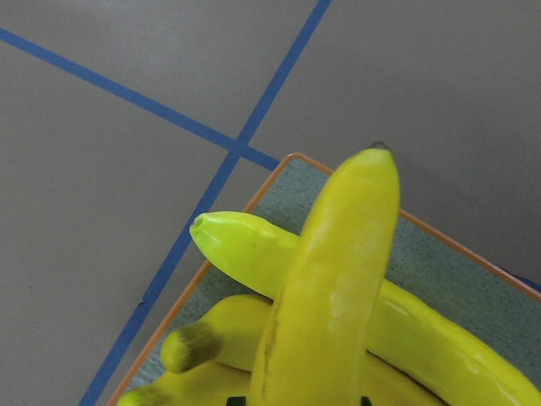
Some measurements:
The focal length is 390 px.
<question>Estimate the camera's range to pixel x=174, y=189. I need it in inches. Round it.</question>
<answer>approx. 12 in</answer>
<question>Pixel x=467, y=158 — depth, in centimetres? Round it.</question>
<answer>approx. 30 cm</answer>
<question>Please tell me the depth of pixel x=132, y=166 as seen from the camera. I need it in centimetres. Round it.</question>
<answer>approx. 31 cm</answer>
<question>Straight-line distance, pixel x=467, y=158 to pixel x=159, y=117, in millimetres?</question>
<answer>approx. 242 mm</answer>
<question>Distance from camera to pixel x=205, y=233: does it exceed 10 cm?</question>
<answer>yes</answer>
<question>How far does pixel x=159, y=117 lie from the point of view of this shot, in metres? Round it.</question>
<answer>approx. 0.32 m</answer>
